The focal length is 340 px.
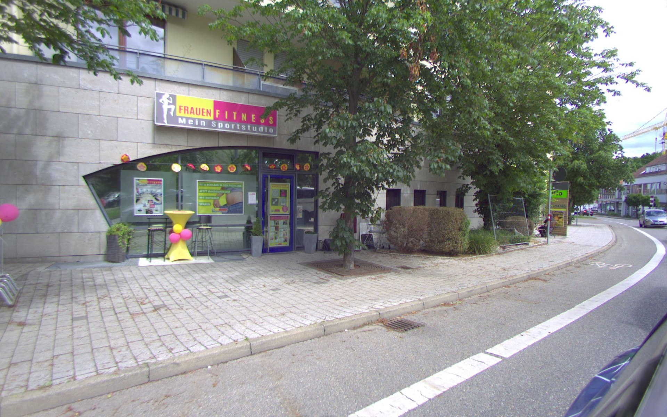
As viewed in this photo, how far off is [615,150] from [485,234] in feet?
81.9

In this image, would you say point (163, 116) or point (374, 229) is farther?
point (374, 229)

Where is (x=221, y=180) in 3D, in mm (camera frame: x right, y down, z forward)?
(-2853, -603, 9176)

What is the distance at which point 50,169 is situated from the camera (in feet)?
24.5

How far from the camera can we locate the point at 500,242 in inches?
465

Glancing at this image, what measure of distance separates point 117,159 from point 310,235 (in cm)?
512

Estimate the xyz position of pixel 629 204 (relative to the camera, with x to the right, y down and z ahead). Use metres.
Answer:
(62.41, -0.04, 71.65)

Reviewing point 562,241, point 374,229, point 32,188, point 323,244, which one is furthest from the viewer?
point 562,241

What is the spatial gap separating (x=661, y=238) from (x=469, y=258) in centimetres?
1486

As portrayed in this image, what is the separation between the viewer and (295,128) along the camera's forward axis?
32.6ft

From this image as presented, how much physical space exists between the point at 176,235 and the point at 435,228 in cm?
713

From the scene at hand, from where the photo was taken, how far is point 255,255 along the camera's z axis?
911 cm

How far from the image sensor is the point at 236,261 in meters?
8.35

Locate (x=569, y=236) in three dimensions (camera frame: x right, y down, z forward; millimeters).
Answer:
(12398, 1600, 17773)

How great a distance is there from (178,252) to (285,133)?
4.13 metres

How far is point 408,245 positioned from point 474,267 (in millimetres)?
2087

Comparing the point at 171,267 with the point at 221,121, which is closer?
the point at 171,267

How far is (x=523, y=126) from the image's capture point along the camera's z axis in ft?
39.1

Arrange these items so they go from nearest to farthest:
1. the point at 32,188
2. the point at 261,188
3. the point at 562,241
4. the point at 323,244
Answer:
the point at 32,188, the point at 261,188, the point at 323,244, the point at 562,241

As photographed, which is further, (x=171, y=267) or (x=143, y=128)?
(x=143, y=128)

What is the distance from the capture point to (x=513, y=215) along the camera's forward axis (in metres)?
16.4

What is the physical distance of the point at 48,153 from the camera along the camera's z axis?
744 centimetres

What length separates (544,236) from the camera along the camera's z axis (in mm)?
17730
